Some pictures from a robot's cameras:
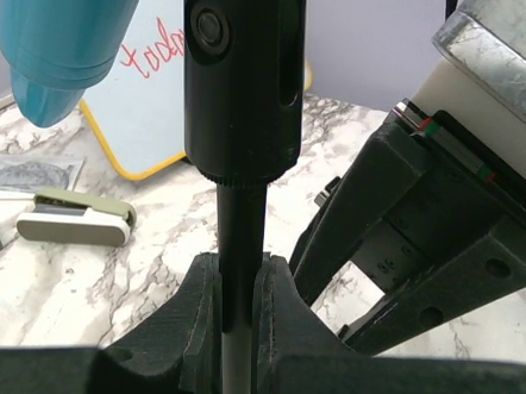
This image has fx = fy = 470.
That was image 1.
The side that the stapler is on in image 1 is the left.
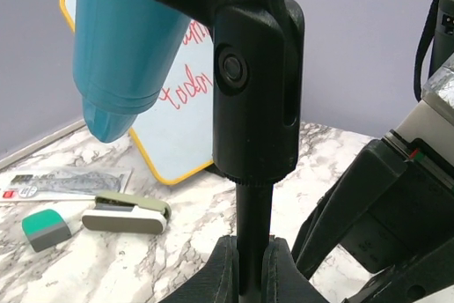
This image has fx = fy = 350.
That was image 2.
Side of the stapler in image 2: left.
